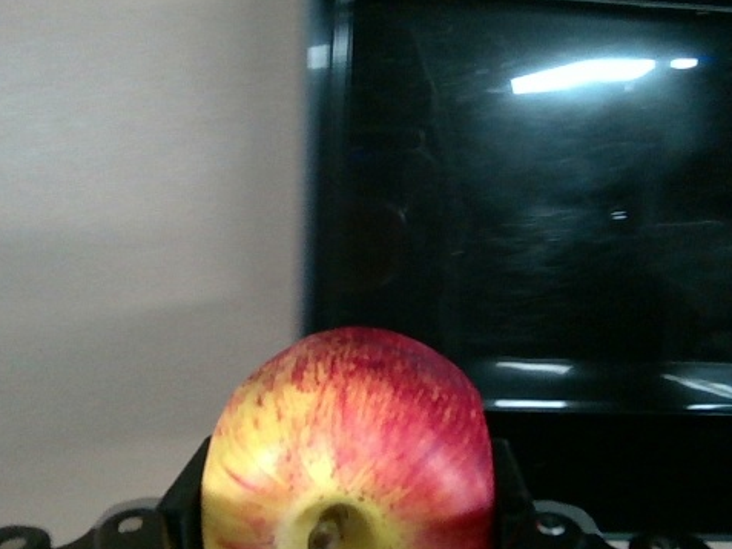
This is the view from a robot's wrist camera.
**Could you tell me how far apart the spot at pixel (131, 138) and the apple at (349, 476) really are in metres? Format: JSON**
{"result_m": 0.244}

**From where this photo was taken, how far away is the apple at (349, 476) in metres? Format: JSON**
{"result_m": 0.114}

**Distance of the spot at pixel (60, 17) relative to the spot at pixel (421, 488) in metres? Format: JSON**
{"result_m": 0.287}

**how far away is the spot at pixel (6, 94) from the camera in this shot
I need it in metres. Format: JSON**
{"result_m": 0.296}

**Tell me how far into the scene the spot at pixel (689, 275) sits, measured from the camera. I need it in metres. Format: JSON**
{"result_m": 0.315}

